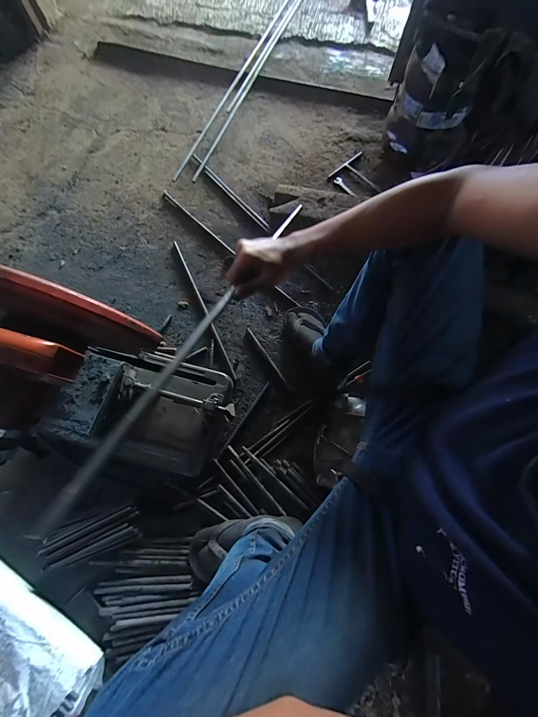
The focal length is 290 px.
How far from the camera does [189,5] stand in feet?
4.53

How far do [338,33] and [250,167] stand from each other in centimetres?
93.4

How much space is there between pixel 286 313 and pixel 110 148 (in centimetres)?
91.5

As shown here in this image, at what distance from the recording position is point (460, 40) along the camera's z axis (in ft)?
2.26

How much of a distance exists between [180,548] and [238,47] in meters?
1.89

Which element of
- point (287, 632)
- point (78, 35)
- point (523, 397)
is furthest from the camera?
point (78, 35)

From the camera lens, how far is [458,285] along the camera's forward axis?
0.42m

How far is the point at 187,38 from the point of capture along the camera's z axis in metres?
1.29

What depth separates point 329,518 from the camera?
1.271 feet

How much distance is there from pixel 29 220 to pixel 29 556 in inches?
38.50

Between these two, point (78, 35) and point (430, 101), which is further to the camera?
point (78, 35)

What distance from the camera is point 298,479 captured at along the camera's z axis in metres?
0.70

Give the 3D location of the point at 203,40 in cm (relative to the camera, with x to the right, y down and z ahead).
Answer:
(-28.7, -139.7, 127.3)

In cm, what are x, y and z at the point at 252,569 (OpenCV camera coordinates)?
(-2.6, 33.8, 46.5)

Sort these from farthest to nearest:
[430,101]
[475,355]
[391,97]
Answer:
1. [391,97]
2. [430,101]
3. [475,355]

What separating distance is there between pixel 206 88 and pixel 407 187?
124.8 cm

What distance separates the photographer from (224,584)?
411 mm

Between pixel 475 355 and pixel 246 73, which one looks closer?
pixel 475 355

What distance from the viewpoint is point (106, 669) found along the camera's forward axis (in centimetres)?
61.7

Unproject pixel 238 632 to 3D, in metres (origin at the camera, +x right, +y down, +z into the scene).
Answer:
(-0.031, 0.281, 0.298)

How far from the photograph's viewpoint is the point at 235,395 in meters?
0.79

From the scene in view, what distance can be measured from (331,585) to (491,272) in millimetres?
447
